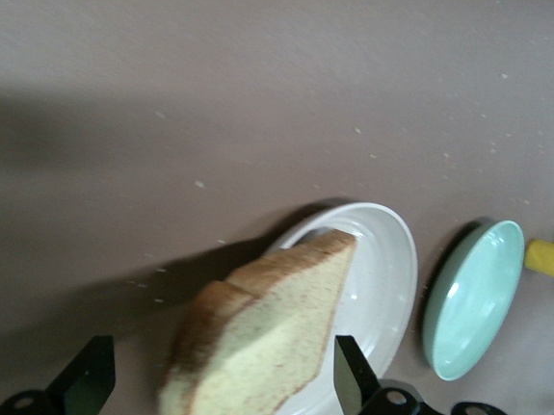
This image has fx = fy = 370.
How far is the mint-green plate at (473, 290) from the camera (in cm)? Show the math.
Real span ~ 19.4 cm
Edges: (436, 372), (506, 220)
Apparent span = sqrt((506 - 436)**2 + (372 - 220)**2) = 167 px
Depth = focal length * real span / apparent span = 370 * 19.4 / 167 = 43.0 cm
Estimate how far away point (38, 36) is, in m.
0.142
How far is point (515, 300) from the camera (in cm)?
60.7
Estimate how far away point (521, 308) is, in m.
0.643
